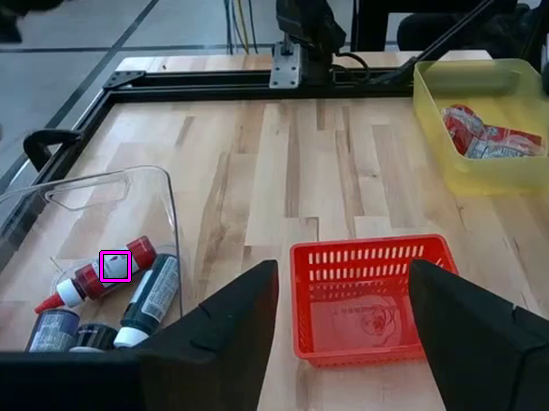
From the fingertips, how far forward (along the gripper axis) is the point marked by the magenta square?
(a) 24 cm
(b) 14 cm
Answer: (a) 24 cm
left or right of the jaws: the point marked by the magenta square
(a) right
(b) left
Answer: (b) left
